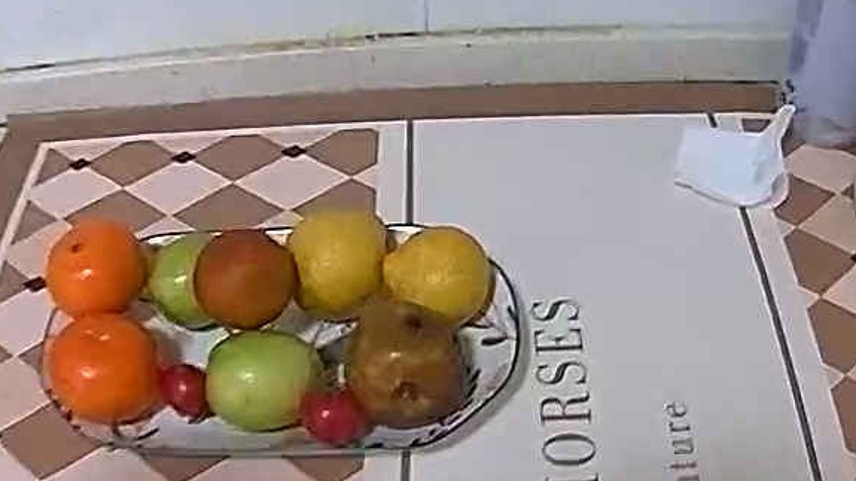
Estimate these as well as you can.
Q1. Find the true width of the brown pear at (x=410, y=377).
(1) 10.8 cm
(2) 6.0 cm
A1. (2)

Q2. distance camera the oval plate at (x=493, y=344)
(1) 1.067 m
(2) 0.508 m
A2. (2)

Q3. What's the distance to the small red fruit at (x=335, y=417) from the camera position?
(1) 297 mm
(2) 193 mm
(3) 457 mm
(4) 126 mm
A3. (3)

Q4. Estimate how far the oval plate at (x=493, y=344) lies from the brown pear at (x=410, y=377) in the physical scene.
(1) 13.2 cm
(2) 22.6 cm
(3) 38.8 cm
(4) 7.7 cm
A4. (4)

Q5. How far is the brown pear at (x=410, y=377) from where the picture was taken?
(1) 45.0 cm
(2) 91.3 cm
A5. (1)

